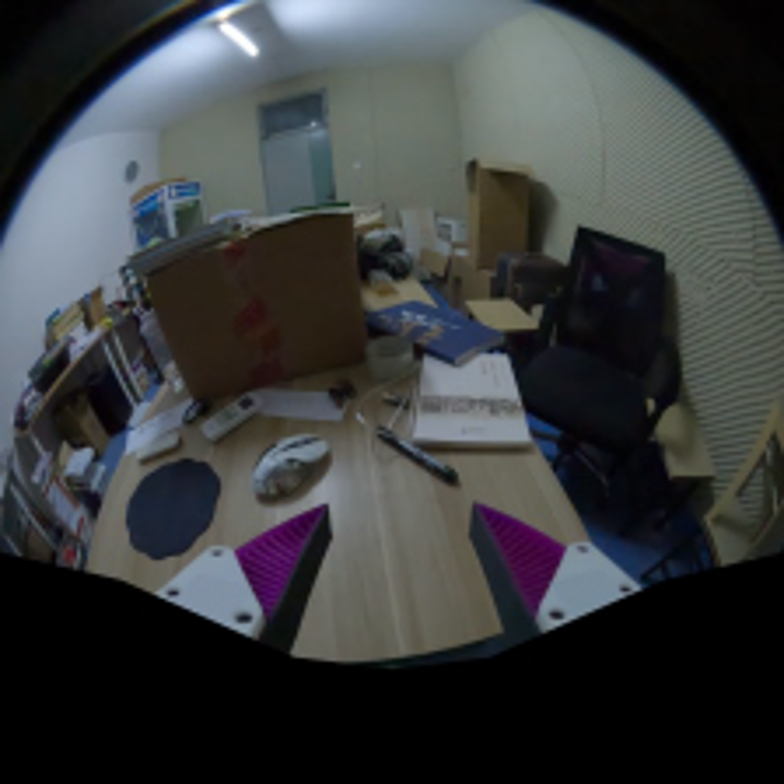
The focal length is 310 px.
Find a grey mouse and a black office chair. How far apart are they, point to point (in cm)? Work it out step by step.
Grey mouse: at (292, 463), depth: about 39.4 cm
Black office chair: at (603, 334), depth: about 105.0 cm
Offset in the image plane: about 108.1 cm
Depth offset = 105.0 - 39.4 = 65.6 cm
Total distance = sqrt(offset in the image plane^2 + depth offset^2) = sqrt(108.1^2 + 65.6^2) = 126.4 cm
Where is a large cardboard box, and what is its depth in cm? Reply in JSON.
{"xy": [253, 302], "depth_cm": 50.2}
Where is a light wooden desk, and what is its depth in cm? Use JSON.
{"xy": [386, 526], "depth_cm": 34.3}
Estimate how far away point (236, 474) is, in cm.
42.1
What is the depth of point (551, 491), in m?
0.35
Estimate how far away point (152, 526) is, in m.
0.33
